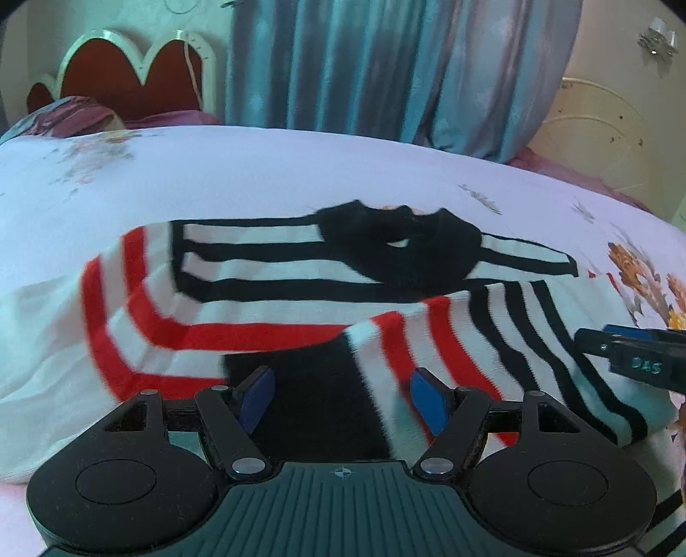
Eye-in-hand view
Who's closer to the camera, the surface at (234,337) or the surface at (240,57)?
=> The surface at (234,337).
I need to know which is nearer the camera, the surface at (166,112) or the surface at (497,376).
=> The surface at (497,376).
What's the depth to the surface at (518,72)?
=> 97.2 centimeters.
